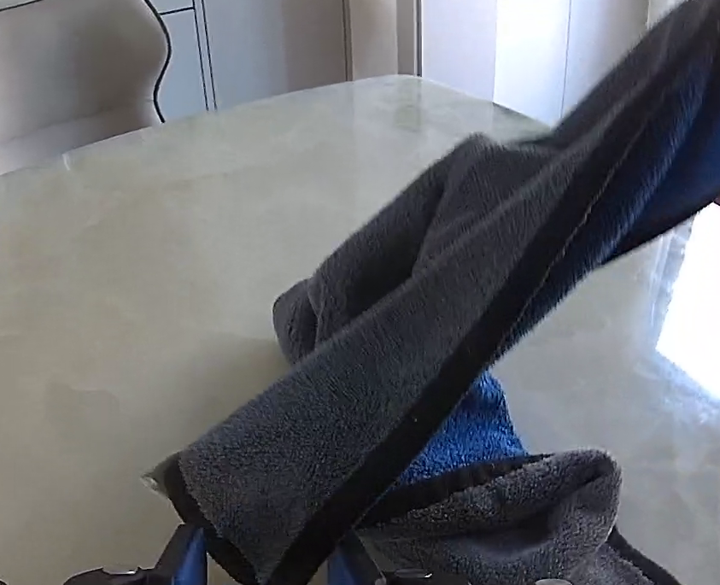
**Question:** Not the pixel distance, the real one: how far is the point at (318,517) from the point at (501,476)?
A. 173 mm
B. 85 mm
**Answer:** B

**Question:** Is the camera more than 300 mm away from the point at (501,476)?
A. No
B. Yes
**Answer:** A

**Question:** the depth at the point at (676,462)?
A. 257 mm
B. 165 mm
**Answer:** A

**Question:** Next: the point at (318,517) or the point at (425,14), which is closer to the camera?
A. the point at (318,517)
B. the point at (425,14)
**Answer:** A

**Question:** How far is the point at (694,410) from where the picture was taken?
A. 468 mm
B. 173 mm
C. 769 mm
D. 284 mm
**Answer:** D

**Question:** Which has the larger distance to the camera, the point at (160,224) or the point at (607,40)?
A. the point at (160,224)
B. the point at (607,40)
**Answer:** B

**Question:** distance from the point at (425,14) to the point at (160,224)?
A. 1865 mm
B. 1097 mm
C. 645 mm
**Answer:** B

